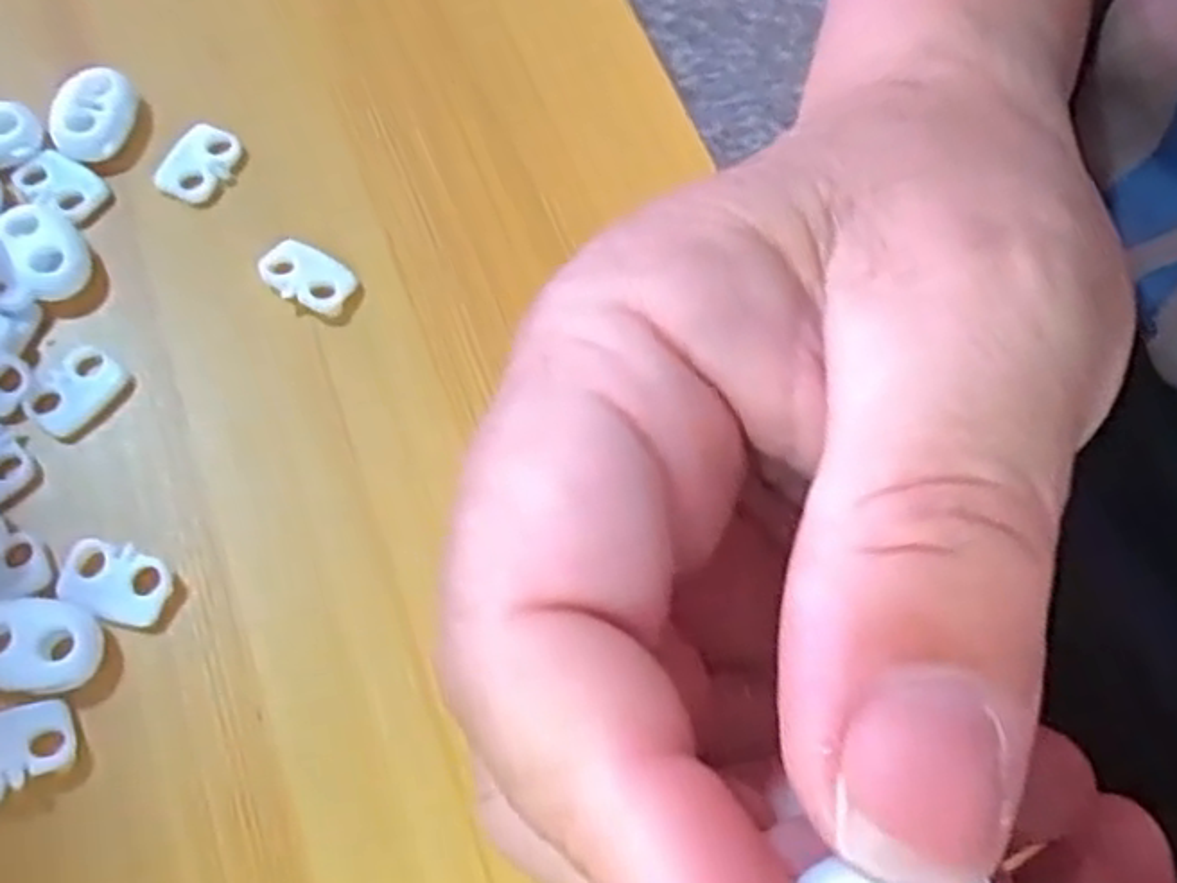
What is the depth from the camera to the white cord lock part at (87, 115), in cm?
22.8
